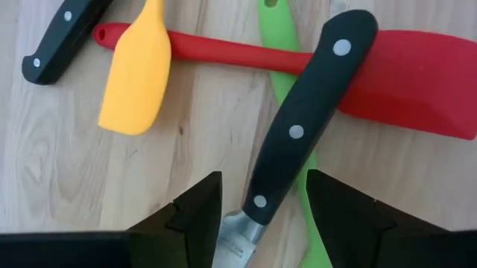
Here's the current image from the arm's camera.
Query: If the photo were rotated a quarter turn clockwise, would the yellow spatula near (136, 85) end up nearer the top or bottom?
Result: Top
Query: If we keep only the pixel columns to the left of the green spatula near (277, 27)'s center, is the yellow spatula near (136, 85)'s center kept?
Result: Yes
